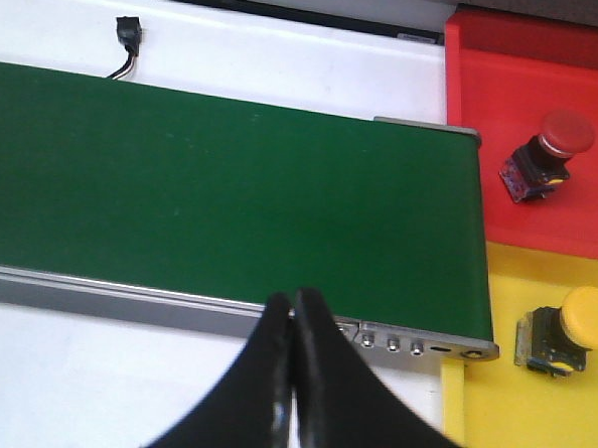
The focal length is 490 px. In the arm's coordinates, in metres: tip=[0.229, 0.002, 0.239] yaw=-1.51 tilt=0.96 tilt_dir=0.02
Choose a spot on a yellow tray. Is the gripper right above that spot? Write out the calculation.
Yellow tray: pixel (476, 408)
Where the gripper would land: (286, 440)
Error right in the image ≈ 0.126 m
Error up in the image ≈ 0.029 m
Image right, in the arm's axes = (cos(yaw), sin(yaw)) = (cos(-1.51), sin(-1.51)) = (0.061, -0.998)
Image up, in the arm's axes = (-sin(yaw), cos(yaw)) = (0.998, 0.061)
Move = error right × image right + error up × image up = 0.126 × (0.061, -0.998) + 0.029 × (0.998, 0.061) = (0.037, -0.124) m
Goal = tip + move = (0.229, 0.002) + (0.037, -0.124) = (0.266, -0.122) m
Distance to move = √(0.037² + (-0.124)²) = 0.129 m
Lined up (within 0.02 m)? 0.129 ≥ 0.02, so no
